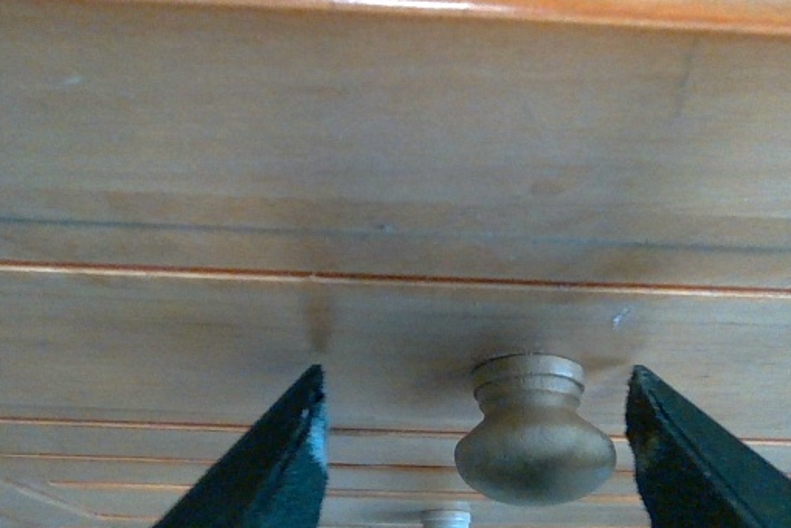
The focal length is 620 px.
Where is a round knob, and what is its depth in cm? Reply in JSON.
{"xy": [534, 429], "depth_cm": 9.2}
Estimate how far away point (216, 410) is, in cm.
12.5
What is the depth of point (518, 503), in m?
0.100
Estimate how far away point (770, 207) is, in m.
0.065
